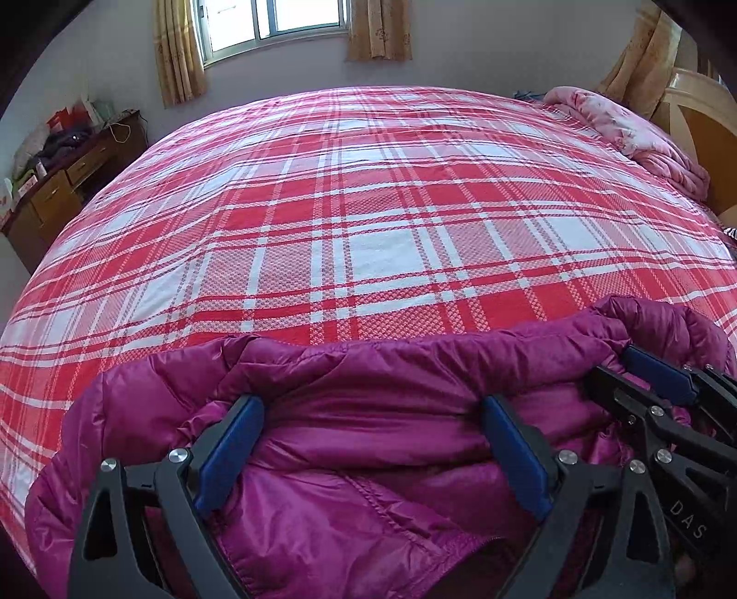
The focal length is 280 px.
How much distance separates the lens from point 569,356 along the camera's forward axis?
0.098 metres

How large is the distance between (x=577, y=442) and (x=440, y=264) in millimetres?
119

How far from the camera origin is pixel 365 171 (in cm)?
24.2

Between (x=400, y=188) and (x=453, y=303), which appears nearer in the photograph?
(x=453, y=303)

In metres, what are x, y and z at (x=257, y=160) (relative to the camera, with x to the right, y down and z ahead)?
(-0.139, -0.192, 0.290)

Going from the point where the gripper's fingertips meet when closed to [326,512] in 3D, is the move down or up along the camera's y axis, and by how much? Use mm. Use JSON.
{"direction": "down", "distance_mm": 28}

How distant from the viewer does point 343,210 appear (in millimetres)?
199

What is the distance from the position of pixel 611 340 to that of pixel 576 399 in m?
0.042

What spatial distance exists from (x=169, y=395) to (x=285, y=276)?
0.308ft

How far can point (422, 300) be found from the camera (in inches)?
5.63

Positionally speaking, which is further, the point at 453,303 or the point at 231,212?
the point at 231,212

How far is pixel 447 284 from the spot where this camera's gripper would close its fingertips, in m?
0.070

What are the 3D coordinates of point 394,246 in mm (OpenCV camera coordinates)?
(15, -44, 172)

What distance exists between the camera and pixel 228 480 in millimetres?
71

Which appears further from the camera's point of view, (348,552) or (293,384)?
(293,384)

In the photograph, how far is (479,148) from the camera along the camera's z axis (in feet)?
0.948

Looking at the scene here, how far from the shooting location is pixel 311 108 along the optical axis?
485 mm

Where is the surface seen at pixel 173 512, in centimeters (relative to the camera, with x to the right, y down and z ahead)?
(-4.5, 4.5, 4.1)

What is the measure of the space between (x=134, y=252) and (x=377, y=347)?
0.863ft

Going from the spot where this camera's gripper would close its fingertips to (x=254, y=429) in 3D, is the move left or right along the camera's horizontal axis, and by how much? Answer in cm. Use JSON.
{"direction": "left", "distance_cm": 4.3}

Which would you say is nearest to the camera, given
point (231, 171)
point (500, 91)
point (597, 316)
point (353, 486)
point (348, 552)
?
point (348, 552)

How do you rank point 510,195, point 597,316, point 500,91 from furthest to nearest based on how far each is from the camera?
point 500,91 > point 510,195 > point 597,316

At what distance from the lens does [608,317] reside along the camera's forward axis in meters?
0.116

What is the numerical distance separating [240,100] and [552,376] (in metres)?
2.094

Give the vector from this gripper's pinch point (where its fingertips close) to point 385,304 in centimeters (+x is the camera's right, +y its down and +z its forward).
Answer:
(0.8, -4.1, 1.1)

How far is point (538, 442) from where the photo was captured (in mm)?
70

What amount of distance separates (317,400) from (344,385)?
0.039 ft
